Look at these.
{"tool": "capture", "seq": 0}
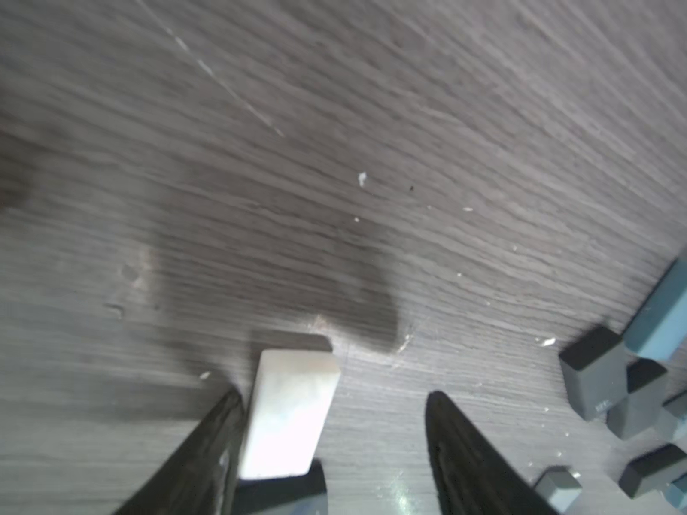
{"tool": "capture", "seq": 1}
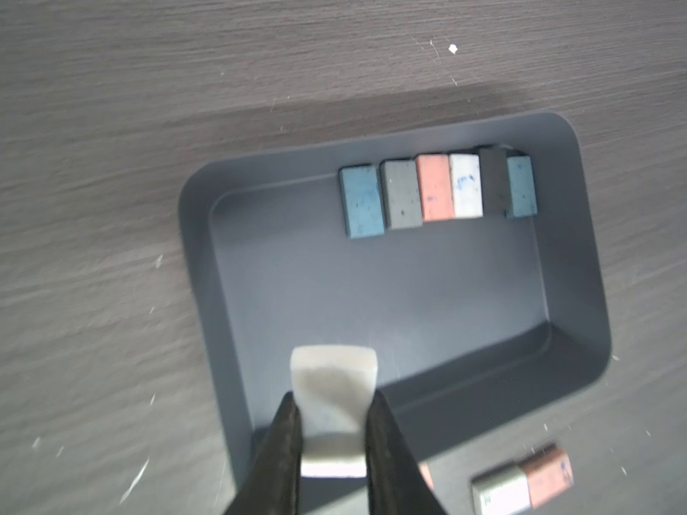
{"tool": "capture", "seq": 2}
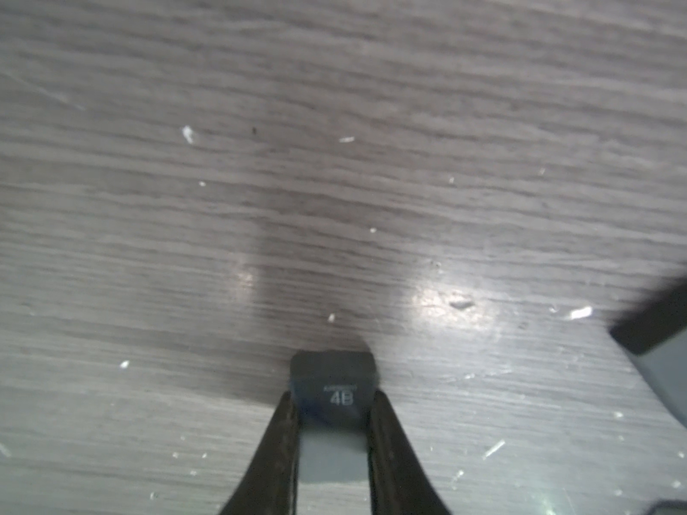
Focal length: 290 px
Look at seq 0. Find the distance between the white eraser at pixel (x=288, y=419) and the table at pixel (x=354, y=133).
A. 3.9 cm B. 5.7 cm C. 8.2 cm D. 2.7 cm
C. 8.2 cm
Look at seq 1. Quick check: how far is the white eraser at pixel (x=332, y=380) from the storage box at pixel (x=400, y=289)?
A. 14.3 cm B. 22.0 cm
A. 14.3 cm
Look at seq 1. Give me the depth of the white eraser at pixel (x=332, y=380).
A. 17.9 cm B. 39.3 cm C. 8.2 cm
C. 8.2 cm
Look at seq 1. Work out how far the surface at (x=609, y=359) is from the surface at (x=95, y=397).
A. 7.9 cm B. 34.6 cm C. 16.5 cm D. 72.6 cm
B. 34.6 cm
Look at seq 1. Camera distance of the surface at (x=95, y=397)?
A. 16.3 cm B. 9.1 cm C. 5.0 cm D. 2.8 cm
A. 16.3 cm
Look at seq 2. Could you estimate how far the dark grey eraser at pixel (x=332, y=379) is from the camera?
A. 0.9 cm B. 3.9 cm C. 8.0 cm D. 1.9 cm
C. 8.0 cm
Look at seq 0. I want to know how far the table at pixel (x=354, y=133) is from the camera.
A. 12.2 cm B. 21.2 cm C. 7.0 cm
C. 7.0 cm
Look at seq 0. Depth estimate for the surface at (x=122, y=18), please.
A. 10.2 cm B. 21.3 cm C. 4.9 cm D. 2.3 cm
C. 4.9 cm
